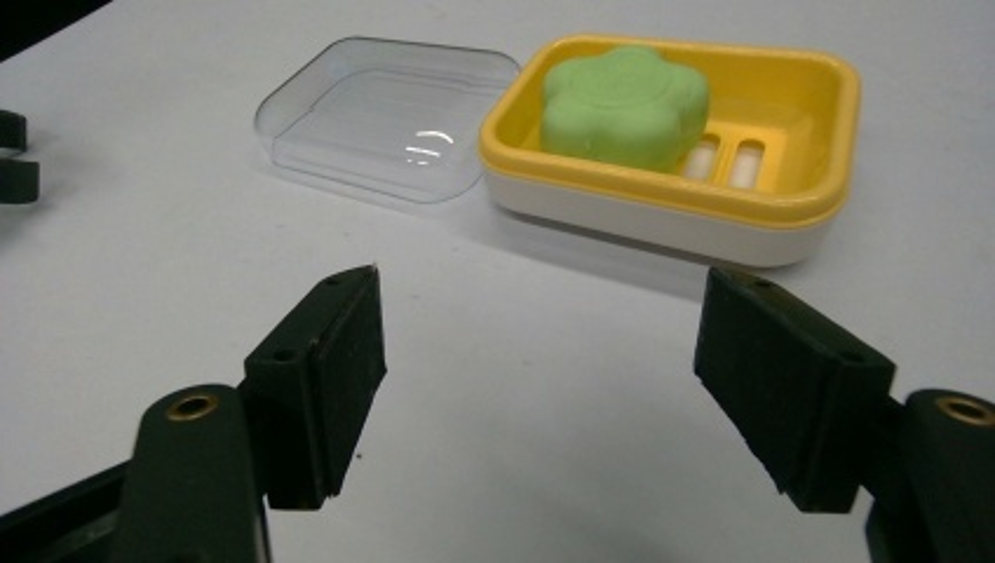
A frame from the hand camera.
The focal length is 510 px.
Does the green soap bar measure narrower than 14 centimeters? Yes
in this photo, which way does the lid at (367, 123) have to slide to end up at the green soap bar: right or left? Right
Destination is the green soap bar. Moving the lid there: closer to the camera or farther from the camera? Closer
